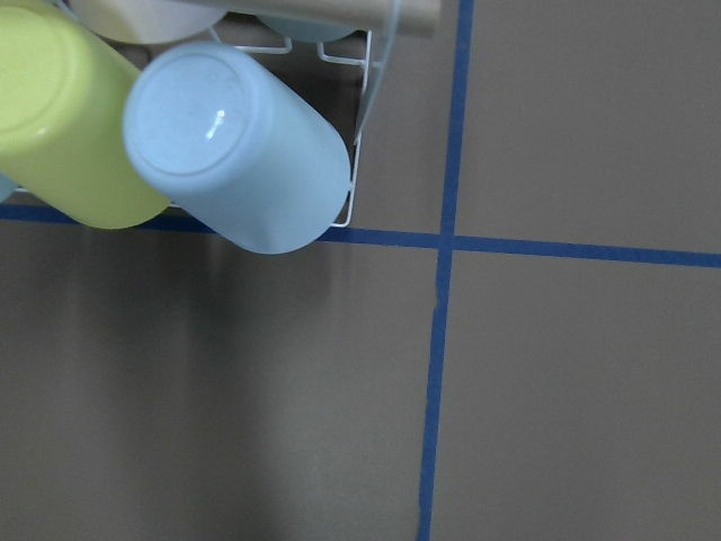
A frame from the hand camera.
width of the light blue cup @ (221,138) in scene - 5.9 centimeters
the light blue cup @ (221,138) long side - 10.0 centimeters
